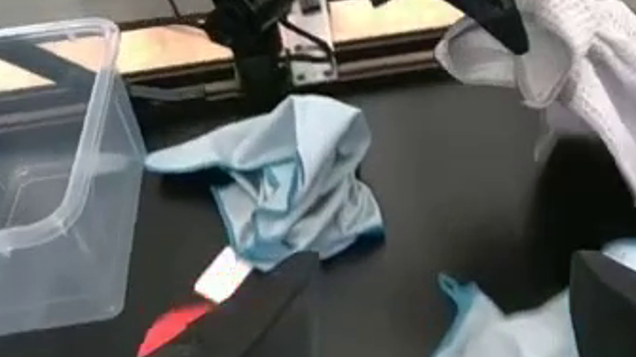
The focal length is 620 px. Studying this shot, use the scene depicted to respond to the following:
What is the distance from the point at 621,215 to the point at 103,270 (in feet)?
1.48

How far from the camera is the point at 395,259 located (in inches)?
21.44

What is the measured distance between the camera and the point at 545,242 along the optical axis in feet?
1.75

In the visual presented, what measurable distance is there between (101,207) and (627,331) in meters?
0.48

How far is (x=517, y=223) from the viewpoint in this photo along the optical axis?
54.9cm

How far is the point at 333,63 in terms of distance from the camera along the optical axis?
705mm

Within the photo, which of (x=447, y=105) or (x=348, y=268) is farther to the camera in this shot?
(x=447, y=105)

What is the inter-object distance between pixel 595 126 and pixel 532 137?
0.564 ft

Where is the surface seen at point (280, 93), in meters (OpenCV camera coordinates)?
(-0.040, -0.095, 0.696)

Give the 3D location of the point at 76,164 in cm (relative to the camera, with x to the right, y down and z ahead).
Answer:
(-17.0, -1.0, 46.0)

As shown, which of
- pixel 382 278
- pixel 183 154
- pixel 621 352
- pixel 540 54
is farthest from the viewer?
pixel 183 154

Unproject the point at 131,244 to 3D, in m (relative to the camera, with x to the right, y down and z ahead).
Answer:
(-0.171, 0.061, 0.597)

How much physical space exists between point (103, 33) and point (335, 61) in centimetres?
25.1

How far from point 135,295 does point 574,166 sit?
42.8 centimetres

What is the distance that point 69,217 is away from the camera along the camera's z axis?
433mm

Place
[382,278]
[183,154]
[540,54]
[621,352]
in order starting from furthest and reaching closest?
[183,154], [382,278], [540,54], [621,352]

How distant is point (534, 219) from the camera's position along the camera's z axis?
1.801ft

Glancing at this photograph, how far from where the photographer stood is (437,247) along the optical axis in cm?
54.5

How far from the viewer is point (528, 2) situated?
0.41 meters

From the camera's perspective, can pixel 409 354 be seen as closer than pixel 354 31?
Yes

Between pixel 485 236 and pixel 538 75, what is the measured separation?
16.7 centimetres

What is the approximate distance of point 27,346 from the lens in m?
0.54

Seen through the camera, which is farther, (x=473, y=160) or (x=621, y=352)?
(x=473, y=160)
